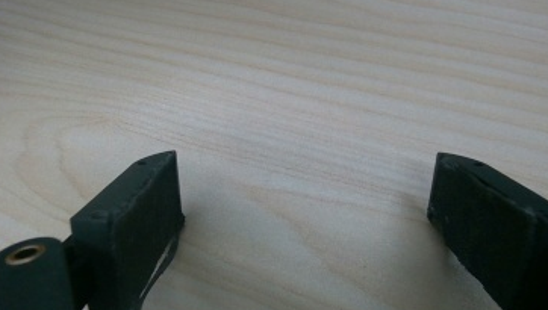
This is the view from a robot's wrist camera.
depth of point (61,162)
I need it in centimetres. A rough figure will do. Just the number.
11
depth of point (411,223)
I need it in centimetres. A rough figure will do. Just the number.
10
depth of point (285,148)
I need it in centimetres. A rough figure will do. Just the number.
11
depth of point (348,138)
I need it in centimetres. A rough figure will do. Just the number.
12
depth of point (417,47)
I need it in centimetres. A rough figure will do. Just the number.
14
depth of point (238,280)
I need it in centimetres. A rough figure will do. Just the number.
9
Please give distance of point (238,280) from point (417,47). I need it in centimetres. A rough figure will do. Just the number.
12
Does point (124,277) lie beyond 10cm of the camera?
No
